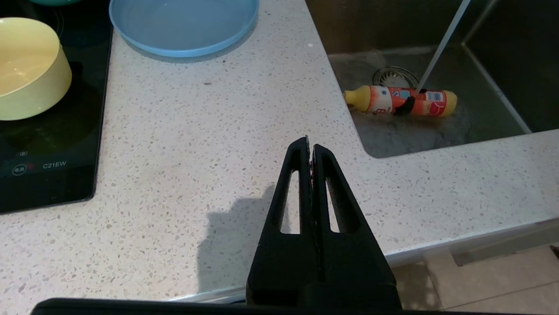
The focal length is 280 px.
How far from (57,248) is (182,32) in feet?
0.94

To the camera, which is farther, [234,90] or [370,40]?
[370,40]

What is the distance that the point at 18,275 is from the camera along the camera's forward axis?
228mm

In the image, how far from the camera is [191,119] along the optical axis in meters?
0.31

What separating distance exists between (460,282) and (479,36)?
2.884 ft

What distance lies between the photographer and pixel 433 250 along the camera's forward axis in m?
0.28

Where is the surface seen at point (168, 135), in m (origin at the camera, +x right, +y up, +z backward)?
(-0.118, 0.028, -0.301)

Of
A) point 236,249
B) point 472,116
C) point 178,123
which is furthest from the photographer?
point 472,116

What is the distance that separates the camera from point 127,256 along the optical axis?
9.47 inches

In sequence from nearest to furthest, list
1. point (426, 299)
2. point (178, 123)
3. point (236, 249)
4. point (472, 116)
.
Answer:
point (236, 249)
point (178, 123)
point (472, 116)
point (426, 299)

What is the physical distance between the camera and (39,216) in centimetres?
25.1

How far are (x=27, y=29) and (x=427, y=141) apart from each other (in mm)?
675

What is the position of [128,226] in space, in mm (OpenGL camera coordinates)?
(-135, -57, -252)

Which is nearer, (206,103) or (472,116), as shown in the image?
(206,103)

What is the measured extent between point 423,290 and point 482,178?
93.7cm

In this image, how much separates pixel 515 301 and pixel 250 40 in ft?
4.29

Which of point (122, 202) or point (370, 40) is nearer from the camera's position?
point (122, 202)

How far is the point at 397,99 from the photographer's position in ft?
1.96

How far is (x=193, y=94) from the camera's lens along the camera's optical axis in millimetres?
330

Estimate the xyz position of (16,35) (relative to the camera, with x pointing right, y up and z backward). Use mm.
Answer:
(-295, 142, -318)

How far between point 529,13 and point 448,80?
18.8 centimetres

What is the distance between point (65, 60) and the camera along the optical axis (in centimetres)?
30.5

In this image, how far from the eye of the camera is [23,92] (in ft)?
0.88
